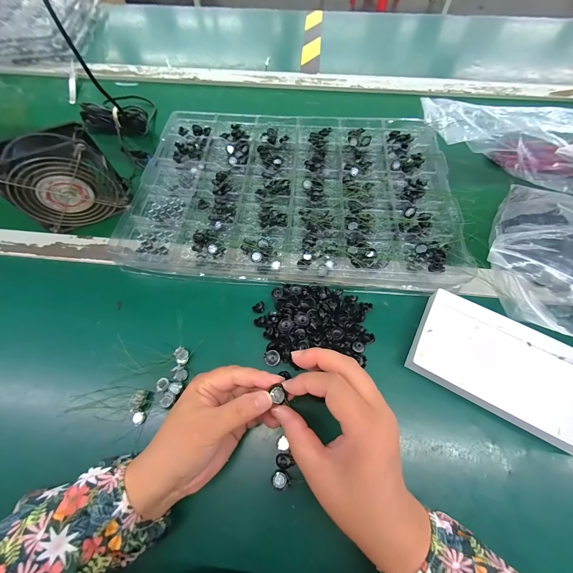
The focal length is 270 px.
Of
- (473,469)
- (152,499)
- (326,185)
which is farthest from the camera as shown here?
(326,185)

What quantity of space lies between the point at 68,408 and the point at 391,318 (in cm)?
37.4

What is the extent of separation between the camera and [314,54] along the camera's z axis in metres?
0.629

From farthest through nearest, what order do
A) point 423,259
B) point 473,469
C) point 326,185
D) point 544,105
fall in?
point 544,105 > point 326,185 > point 423,259 > point 473,469

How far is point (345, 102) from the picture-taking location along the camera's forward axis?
56.7cm

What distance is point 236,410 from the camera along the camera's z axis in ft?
0.672

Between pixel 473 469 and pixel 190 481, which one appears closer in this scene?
pixel 190 481

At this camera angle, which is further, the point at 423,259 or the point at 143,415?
the point at 423,259

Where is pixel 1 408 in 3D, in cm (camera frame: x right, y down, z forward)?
(-31.4, 13.4, 30.1)

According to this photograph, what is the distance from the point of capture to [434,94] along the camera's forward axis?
54.7cm

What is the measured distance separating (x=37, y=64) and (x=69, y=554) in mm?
920

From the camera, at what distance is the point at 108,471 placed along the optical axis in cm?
21.5

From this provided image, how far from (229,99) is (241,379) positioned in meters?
0.611

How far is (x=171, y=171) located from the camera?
433 mm

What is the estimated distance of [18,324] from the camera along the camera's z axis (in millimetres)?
342

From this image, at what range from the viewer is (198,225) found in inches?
14.66

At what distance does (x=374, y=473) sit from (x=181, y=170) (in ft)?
1.506

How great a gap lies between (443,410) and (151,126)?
2.167ft

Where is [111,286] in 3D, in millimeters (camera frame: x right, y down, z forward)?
(-228, 0, 356)

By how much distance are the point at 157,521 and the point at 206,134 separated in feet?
1.661

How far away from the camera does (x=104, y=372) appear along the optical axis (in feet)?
1.002

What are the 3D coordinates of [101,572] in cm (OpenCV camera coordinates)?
(-13.2, 20.4, 19.5)

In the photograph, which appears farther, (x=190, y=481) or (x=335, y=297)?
(x=335, y=297)
